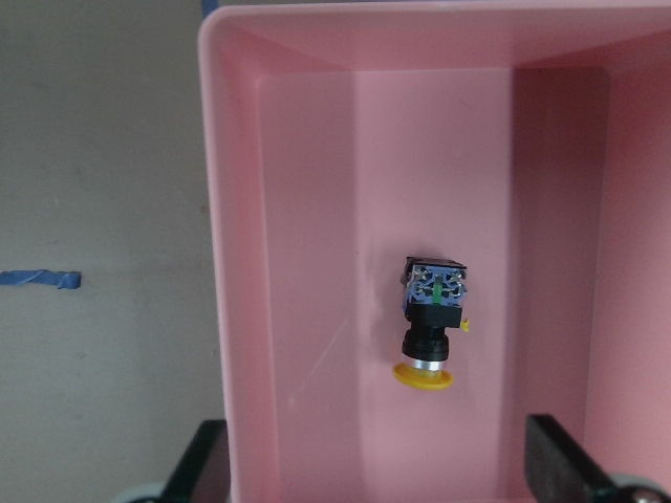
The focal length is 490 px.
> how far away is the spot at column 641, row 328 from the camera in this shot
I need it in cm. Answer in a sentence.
From where the picture was taken, the spot at column 641, row 328 is about 28.6 centimetres away.
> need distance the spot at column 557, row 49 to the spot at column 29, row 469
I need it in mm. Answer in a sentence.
The spot at column 29, row 469 lies at a distance from the spot at column 557, row 49 of about 429 millimetres.
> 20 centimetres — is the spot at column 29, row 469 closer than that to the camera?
No.
